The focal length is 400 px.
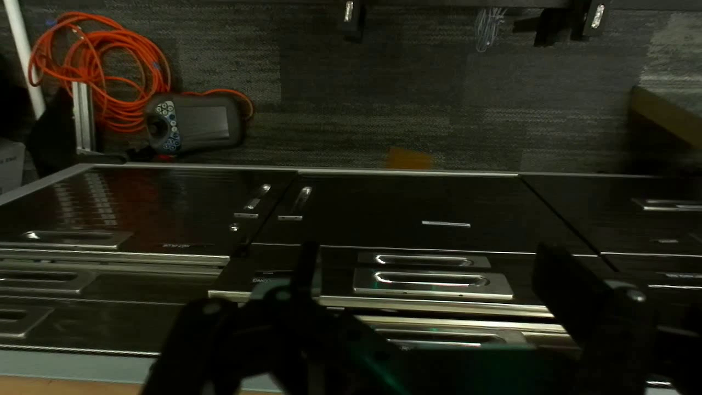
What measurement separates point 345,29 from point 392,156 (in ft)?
2.79

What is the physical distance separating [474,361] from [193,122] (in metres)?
1.24

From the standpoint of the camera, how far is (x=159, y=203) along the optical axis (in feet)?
2.77

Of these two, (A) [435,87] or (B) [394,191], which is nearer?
(B) [394,191]

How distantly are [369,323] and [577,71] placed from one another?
0.99m

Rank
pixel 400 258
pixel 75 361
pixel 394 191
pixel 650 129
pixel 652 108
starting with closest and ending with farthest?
pixel 75 361, pixel 400 258, pixel 394 191, pixel 652 108, pixel 650 129

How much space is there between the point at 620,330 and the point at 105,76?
4.578 ft

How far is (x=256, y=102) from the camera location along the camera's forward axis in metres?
1.22

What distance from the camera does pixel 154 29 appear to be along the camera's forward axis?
1171 mm

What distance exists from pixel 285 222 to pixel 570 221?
1.763 feet

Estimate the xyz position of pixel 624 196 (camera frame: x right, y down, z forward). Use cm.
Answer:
(60.1, -0.7, 89.1)

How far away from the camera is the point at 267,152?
1278mm

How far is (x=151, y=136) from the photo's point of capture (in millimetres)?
1179

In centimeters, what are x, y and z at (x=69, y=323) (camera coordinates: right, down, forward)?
(-34.5, 15.1, 49.1)

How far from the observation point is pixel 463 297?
0.53 m

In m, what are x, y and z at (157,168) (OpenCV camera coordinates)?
(-0.544, -0.088, 1.121)

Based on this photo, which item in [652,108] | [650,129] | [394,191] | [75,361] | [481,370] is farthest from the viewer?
[650,129]

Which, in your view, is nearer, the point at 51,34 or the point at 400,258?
the point at 400,258

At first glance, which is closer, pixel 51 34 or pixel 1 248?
pixel 1 248

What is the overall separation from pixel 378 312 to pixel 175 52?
41.34 inches

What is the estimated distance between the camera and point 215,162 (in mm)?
1306

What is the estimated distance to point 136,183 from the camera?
38.62 inches

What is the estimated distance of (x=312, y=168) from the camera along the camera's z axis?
3.646ft
